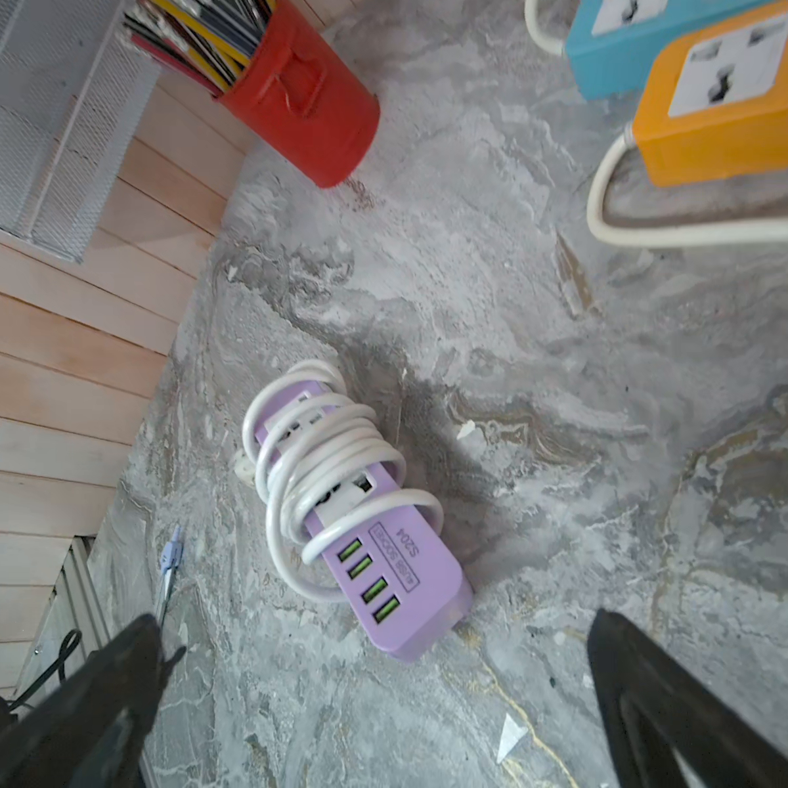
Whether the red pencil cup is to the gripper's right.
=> no
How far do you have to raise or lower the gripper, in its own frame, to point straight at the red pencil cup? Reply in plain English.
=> The up/down offset of the red pencil cup from the tool axis, in the gripper frame, is 12.3 cm up.
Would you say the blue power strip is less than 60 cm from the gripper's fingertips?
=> yes
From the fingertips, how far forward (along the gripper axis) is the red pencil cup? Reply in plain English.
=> The forward offset of the red pencil cup from the gripper's fingertips along the tool axis is 34.3 cm.
